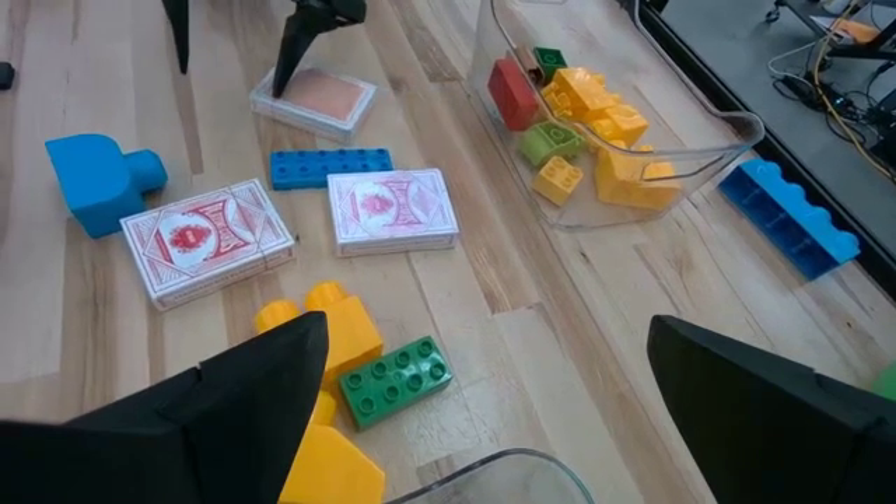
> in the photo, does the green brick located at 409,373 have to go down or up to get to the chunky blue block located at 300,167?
up
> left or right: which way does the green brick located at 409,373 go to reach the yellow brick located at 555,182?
right
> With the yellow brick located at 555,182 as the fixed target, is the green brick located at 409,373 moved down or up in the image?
up
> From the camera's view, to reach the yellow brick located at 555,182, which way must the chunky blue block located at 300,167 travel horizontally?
right
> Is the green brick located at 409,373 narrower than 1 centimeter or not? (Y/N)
N
